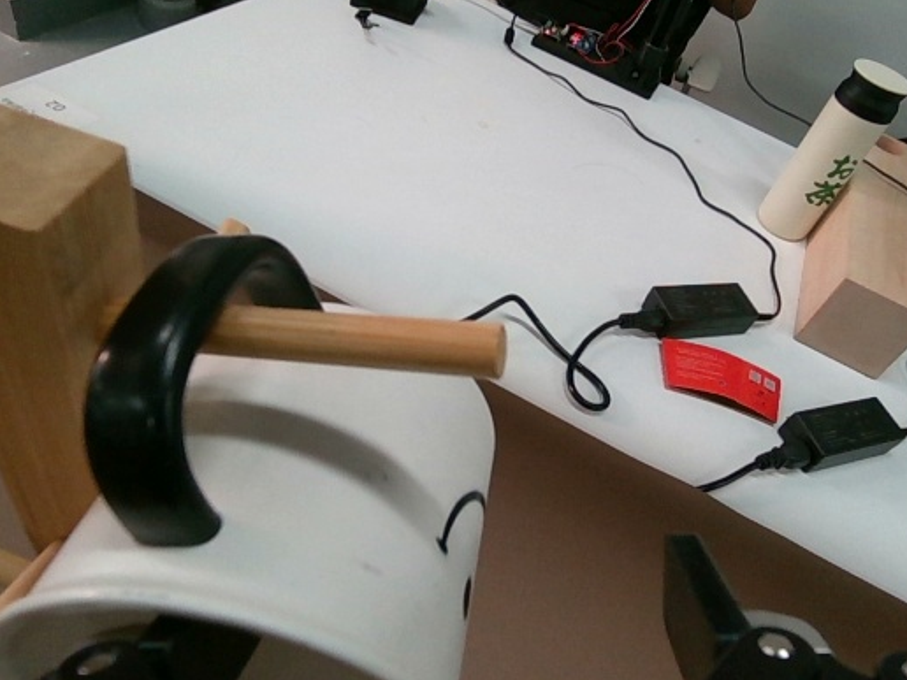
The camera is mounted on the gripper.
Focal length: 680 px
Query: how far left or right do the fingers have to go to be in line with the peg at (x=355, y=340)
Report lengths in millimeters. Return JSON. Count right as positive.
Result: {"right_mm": -17}
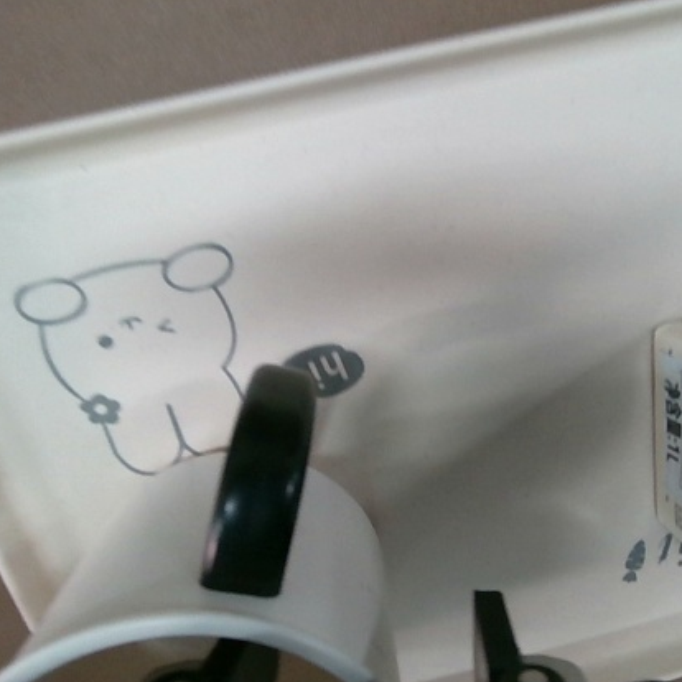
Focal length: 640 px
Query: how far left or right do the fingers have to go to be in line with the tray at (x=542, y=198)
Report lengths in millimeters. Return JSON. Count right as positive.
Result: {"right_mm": 47}
